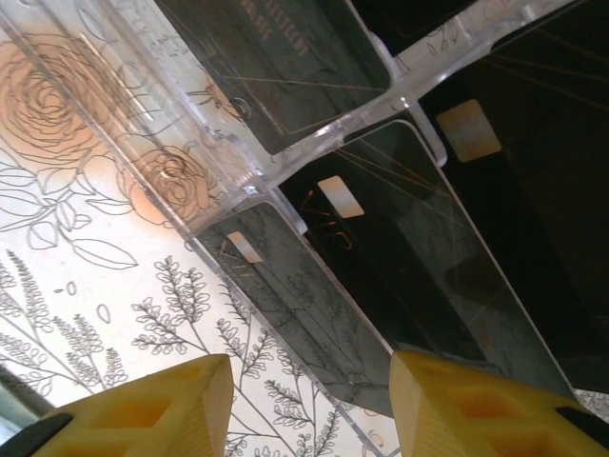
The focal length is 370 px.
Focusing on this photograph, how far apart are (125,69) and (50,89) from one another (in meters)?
0.022

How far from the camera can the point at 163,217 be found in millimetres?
125

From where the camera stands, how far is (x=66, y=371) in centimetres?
12.6

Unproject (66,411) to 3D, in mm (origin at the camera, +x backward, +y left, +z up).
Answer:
(-65, 43, -33)

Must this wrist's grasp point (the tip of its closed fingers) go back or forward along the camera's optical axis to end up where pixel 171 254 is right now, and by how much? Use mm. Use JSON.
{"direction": "forward", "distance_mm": 34}

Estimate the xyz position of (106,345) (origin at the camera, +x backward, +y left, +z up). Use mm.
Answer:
(-128, 70, -40)

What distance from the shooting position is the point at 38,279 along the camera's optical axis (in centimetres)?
11.9

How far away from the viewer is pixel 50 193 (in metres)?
0.116

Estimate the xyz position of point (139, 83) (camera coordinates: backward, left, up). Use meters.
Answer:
(-0.116, 0.053, 0.046)

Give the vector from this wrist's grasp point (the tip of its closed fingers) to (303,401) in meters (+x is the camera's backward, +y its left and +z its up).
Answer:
(-0.054, 0.003, -0.033)

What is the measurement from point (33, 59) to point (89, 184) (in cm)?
3.9

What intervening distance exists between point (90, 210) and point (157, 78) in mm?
48

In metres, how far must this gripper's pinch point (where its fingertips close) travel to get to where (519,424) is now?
0.047

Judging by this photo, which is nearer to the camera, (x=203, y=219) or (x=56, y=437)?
(x=56, y=437)

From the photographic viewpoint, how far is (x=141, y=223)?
123 millimetres

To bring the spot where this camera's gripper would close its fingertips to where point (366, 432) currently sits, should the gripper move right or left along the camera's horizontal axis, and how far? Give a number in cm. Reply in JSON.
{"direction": "right", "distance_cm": 2.4}

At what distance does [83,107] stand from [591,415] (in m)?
0.145

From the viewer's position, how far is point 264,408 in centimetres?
14.5

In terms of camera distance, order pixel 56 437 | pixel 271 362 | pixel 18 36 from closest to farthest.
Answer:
pixel 56 437, pixel 18 36, pixel 271 362

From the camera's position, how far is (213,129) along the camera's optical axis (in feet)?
0.404

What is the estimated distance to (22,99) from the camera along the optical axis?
110 mm

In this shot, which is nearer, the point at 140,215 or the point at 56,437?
the point at 56,437

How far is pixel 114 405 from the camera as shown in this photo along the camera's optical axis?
0.067 metres

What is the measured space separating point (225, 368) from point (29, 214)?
83 mm

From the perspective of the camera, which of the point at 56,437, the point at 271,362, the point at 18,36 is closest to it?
the point at 56,437

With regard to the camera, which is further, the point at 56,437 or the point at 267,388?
the point at 267,388
